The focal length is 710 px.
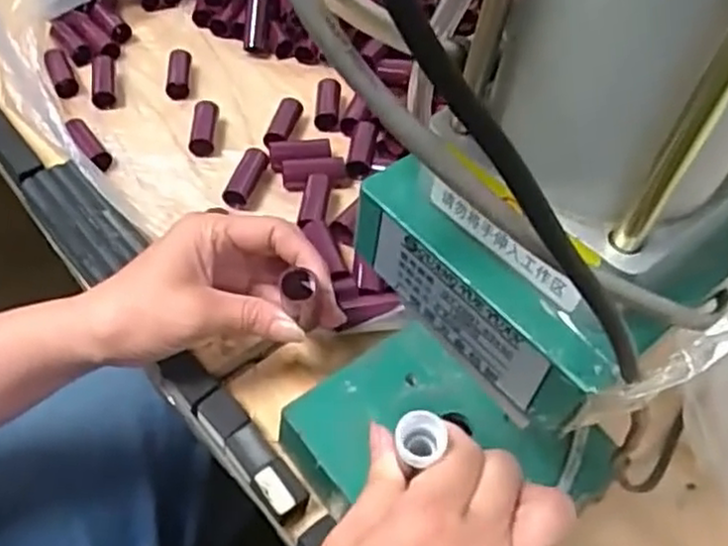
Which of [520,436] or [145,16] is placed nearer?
[520,436]

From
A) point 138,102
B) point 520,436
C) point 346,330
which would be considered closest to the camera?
point 520,436

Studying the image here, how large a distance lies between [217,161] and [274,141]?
1.83 inches

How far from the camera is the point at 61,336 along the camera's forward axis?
1.186 feet

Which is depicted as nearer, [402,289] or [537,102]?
[537,102]

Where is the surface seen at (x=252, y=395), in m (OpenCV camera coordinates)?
(-0.067, 0.071, 0.419)

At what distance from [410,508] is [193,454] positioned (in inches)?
11.56

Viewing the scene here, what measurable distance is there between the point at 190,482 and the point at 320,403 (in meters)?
0.221

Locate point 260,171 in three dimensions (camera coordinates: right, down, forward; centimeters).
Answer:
(-8.0, -7.7, 52.4)

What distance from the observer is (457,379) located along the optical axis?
39.6 centimetres

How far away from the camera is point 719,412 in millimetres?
436

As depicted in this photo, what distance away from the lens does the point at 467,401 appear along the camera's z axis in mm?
388

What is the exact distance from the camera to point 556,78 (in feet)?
0.607

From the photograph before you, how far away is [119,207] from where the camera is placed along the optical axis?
1.531 feet

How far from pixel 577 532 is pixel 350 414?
135 millimetres

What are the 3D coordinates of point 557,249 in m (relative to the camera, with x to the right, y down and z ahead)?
(0.042, -0.006, 0.161)

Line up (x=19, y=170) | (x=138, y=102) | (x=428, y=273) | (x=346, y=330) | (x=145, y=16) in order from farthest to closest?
(x=145, y=16) → (x=138, y=102) → (x=19, y=170) → (x=346, y=330) → (x=428, y=273)

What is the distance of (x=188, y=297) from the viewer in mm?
361

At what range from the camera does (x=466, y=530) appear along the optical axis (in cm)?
29.0

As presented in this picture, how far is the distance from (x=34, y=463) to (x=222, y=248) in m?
0.233

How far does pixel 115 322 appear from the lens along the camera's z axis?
14.07 inches

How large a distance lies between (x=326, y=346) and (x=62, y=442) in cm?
20.4

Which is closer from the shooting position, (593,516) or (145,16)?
(593,516)
